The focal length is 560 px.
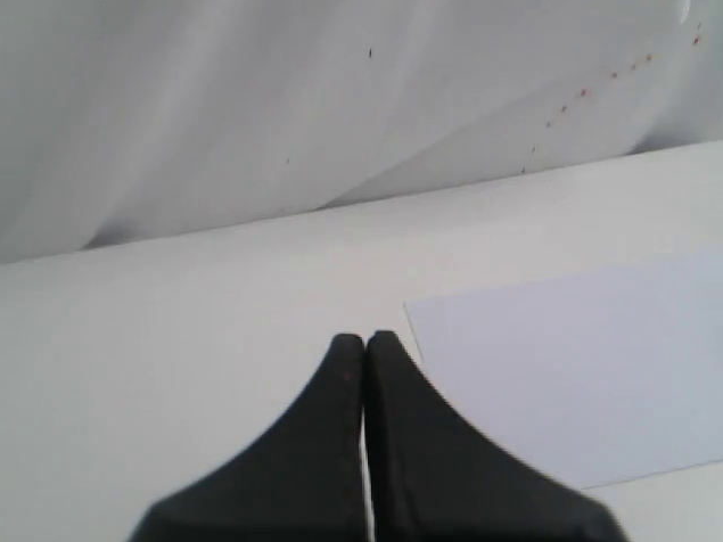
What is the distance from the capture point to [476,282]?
53.3cm

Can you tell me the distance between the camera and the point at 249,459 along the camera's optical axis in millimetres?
70

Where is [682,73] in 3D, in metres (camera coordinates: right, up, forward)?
(0.402, 0.248, 0.701)

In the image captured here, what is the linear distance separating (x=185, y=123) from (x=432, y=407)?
0.616 metres

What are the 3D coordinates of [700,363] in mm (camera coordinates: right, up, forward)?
(243, -66, 410)

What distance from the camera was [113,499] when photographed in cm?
37.6

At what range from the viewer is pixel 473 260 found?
1.861ft

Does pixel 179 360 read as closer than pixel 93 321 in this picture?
Yes

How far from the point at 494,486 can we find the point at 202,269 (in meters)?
0.594

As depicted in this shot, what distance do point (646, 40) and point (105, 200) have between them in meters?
0.676

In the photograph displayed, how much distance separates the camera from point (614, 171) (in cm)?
71.0

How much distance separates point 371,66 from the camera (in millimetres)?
626

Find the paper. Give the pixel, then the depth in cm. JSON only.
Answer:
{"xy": [578, 367], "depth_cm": 42.3}

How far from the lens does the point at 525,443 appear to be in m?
0.372

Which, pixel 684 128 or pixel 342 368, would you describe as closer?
pixel 342 368

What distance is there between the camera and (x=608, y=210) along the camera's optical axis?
24.57 inches

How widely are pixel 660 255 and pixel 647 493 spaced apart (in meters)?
0.273

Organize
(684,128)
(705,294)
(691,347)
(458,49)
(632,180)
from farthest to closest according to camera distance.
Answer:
(684,128)
(632,180)
(458,49)
(705,294)
(691,347)
